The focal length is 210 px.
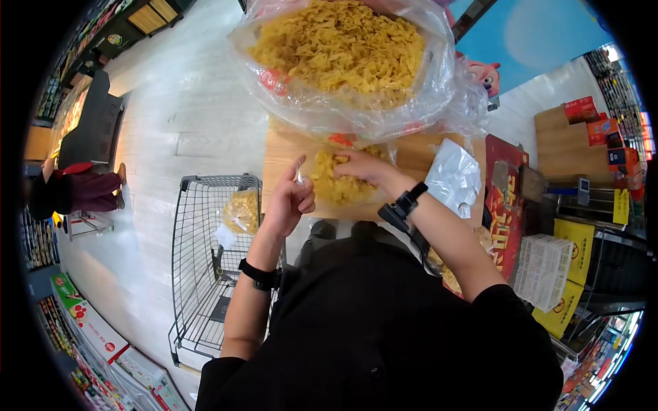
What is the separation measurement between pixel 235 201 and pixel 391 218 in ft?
2.177

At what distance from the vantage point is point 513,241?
1.694 metres

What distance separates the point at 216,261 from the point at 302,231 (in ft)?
2.047

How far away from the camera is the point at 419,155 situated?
2.158 feet

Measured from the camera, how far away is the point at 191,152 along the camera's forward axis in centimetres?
132.2

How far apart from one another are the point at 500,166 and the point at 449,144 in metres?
1.525

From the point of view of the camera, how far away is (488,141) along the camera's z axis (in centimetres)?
160.2

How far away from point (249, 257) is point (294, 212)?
0.384ft

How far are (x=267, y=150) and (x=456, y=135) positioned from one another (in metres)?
0.654

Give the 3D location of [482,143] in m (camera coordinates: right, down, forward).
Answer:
(0.569, -0.253, 0.673)

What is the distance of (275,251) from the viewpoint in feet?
1.184

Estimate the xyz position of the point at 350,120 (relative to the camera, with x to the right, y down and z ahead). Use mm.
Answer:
(14, -120, 274)

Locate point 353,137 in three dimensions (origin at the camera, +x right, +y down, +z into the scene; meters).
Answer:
(0.020, -0.103, 0.297)

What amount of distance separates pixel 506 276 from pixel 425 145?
6.977 ft

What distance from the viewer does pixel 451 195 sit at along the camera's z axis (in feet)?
2.144

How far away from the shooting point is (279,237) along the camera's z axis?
357 millimetres

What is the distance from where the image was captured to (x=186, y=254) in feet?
2.339

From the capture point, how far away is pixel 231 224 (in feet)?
2.649
